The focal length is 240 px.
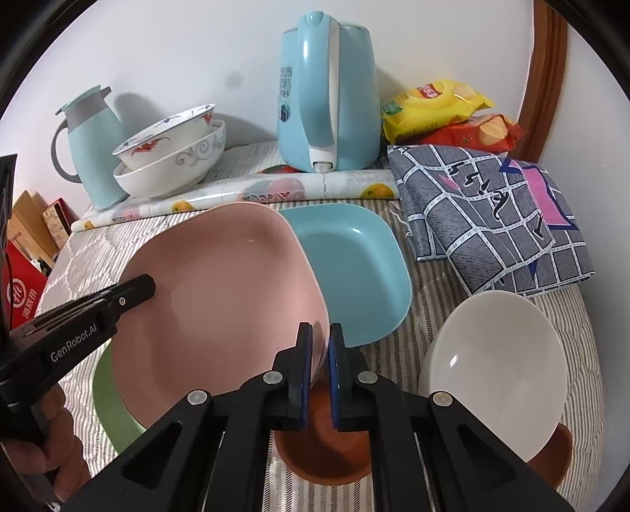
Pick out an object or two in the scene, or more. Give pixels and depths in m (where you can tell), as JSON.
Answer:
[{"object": "white bowl", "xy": [496, 382], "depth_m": 0.148}, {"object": "folded checked cloth", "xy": [496, 212], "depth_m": 0.207}, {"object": "blue square plate", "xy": [354, 271], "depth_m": 0.214}, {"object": "green plate", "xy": [114, 410]}, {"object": "blue kettle", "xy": [326, 98], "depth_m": 0.175}, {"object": "pink square plate", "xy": [221, 291], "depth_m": 0.160}]

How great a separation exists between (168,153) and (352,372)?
32.3cm

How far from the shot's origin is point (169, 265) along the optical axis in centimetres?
16.2

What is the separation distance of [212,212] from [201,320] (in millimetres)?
77

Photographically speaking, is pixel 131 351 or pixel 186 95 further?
pixel 186 95

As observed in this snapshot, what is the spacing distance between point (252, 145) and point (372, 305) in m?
0.360

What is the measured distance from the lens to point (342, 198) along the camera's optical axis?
0.279m

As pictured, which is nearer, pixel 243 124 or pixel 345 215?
pixel 345 215

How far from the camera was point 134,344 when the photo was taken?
0.414 ft

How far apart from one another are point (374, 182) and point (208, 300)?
0.208 metres

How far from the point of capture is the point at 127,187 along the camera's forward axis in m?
0.248

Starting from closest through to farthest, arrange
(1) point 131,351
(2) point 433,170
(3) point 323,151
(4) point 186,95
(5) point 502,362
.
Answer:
1. (1) point 131,351
2. (5) point 502,362
3. (2) point 433,170
4. (3) point 323,151
5. (4) point 186,95

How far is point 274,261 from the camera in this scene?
6.24 inches

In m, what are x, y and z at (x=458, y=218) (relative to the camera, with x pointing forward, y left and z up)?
(0.175, -0.116, 0.041)

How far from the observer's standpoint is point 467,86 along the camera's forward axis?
0.767 ft

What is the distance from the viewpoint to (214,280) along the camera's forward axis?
6.45 inches

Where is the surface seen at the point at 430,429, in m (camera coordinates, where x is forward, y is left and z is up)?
(0.057, -0.034, -0.050)

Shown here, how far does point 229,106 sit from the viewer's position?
34.2cm
